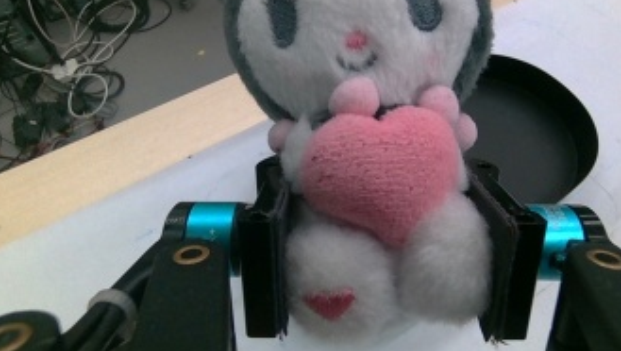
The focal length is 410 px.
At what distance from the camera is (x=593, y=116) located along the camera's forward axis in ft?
1.203

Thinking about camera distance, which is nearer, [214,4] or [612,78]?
[612,78]

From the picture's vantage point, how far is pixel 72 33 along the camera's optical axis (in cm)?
135.4

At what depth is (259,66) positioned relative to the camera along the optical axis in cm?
9.6

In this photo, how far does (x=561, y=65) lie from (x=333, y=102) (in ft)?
1.357

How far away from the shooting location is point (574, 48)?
0.416 m

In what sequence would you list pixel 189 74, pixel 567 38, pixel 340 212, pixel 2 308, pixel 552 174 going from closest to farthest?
pixel 340 212, pixel 2 308, pixel 552 174, pixel 567 38, pixel 189 74

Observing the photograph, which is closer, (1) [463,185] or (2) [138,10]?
(1) [463,185]

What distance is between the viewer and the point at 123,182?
13.90 inches

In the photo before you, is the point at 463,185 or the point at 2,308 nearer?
the point at 463,185

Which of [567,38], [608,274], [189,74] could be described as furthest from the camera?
[189,74]

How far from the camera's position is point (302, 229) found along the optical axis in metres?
0.089

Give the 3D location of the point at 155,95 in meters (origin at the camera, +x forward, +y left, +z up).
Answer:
(1.244, 0.463, 0.242)

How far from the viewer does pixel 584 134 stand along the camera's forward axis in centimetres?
33.6

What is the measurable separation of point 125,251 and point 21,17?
47.28 inches

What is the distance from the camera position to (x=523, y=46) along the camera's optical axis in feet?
1.364

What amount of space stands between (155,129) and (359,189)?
341mm

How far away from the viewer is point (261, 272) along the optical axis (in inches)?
3.16

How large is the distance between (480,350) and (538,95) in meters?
0.241

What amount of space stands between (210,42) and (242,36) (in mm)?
1368

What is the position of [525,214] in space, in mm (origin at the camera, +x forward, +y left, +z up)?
(78, -42, -8)

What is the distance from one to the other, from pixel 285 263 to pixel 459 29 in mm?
65

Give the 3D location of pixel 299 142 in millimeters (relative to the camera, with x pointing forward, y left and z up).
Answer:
(90, 2, 7)
